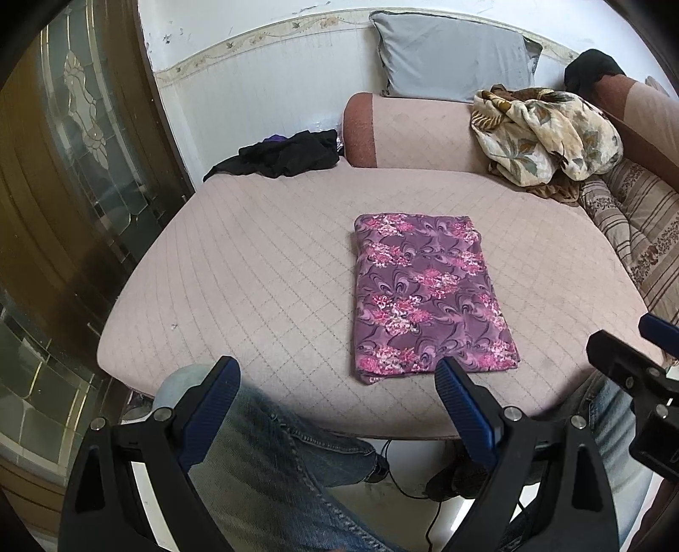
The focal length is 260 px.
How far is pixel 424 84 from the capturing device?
0.656m

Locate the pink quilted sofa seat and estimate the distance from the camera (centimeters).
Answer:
(263,276), 44.7 centimeters

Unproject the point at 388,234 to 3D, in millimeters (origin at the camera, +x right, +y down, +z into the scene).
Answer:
(83, -83, 418)

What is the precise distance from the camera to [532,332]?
1.034 feet

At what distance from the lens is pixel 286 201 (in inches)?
24.70

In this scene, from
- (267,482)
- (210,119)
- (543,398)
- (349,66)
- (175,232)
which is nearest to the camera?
(267,482)

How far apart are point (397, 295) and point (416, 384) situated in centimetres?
12.3

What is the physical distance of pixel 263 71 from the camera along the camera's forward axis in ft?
2.472

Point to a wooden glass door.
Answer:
(77,170)

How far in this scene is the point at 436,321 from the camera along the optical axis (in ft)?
1.034

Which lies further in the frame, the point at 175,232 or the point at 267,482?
the point at 175,232

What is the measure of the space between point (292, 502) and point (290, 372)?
0.177 m

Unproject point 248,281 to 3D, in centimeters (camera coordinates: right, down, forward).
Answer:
(-16.0, -0.6, 44.4)

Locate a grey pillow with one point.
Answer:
(454, 55)

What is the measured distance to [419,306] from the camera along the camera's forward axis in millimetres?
335

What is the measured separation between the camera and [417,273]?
14.65 inches

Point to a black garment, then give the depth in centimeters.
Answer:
(284, 159), 70.0 centimeters

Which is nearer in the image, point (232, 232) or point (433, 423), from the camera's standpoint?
point (433, 423)

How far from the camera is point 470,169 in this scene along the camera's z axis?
27.59 inches

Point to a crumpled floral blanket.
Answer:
(548, 136)

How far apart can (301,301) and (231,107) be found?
1.008m

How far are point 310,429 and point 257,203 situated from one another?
1.806 feet
